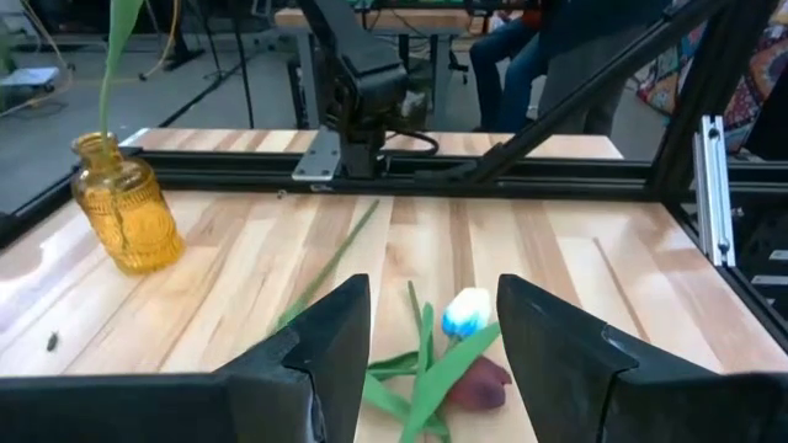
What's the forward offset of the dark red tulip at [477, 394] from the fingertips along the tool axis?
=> Around 107 mm forward.
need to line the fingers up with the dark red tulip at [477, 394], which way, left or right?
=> Right for the dark red tulip at [477, 394].
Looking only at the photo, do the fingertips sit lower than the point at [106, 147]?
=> Yes.
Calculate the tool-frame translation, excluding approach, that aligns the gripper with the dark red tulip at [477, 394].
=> Move 40 mm right and 134 mm down.
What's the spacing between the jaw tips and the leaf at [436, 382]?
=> roughly 161 mm
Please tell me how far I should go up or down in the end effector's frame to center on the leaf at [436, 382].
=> It's 122 mm down in the gripper's frame.
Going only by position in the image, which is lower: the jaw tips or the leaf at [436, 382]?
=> In the image, the leaf at [436, 382] appears lower than the jaw tips.
